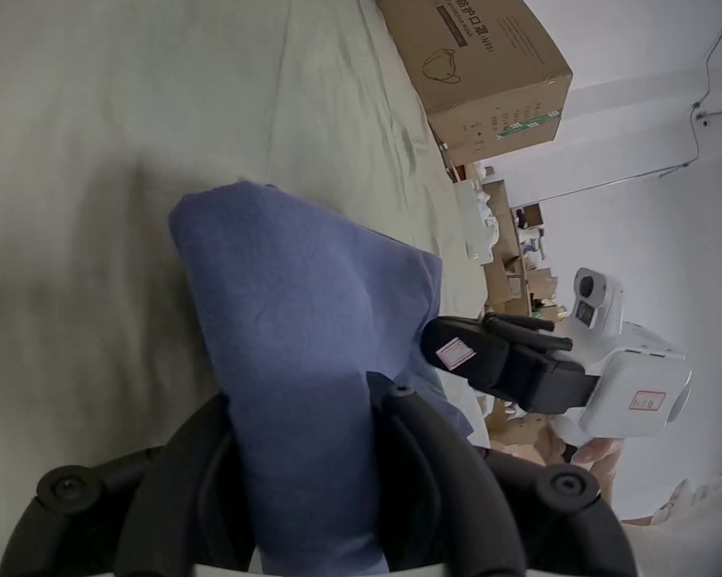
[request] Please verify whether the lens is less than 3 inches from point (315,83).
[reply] nope
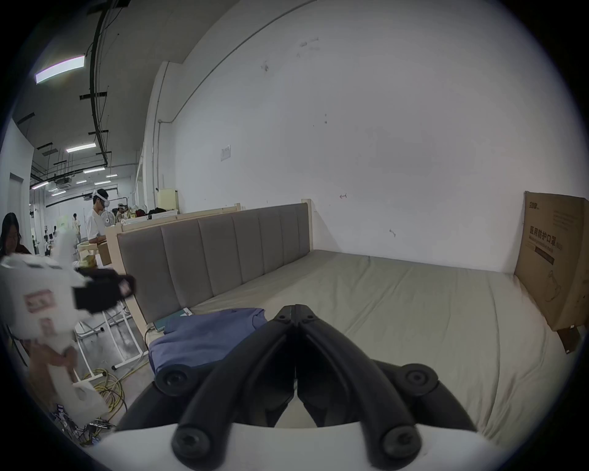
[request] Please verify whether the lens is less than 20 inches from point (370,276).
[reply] nope
